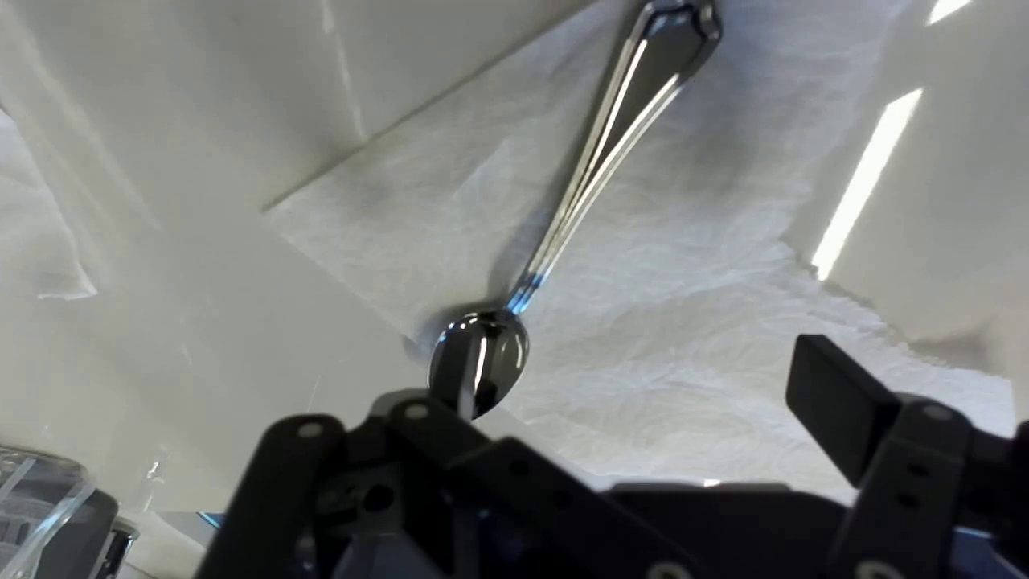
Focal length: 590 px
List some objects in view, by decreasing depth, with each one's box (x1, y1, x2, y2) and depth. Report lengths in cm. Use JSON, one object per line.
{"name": "clear plastic container", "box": [0, 447, 96, 579], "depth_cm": 33.6}
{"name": "white paper napkin", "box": [268, 0, 1013, 497], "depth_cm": 21.3}
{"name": "silver metal spoon", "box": [428, 0, 722, 418], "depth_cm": 20.8}
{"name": "white paper napkin", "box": [0, 110, 96, 299], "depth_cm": 20.4}

